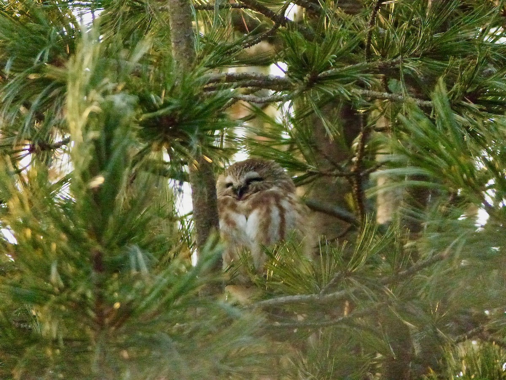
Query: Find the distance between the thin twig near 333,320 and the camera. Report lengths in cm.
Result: 109.1 centimeters
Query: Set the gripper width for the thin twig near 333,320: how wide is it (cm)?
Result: 0.7 centimeters
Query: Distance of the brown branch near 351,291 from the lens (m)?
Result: 1.023 meters
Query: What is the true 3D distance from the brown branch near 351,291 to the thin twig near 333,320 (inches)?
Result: 3.2 inches
